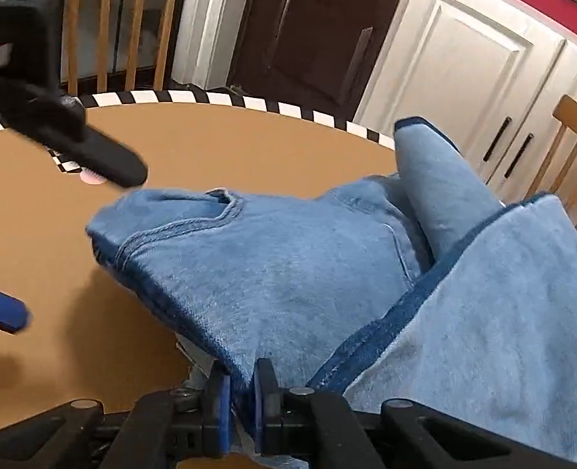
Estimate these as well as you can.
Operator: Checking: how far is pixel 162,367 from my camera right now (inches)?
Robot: 10.3in
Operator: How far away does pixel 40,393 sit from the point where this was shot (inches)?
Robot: 8.6in
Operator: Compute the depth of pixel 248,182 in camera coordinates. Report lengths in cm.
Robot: 41.9cm
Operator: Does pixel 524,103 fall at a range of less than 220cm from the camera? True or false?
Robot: True
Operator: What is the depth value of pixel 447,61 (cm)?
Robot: 122.8cm
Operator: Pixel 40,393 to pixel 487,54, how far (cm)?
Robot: 132.0cm
